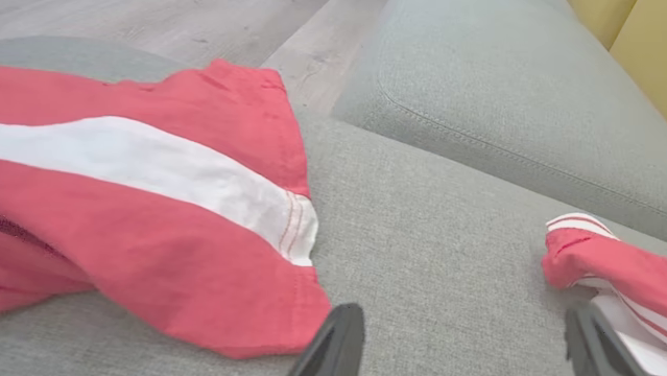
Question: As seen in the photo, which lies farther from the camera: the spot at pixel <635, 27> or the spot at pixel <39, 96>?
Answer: The spot at pixel <635, 27>

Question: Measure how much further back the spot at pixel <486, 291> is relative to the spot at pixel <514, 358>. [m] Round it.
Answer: 0.04 m

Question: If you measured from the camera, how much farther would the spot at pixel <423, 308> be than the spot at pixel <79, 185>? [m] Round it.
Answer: 0.04 m

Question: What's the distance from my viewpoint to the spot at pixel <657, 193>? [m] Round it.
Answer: 0.56 m

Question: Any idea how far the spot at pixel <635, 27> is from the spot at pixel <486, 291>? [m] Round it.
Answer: 1.38 m

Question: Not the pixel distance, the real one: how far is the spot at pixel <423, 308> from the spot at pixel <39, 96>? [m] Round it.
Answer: 0.19 m

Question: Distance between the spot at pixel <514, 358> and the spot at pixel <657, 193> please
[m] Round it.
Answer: 0.47 m

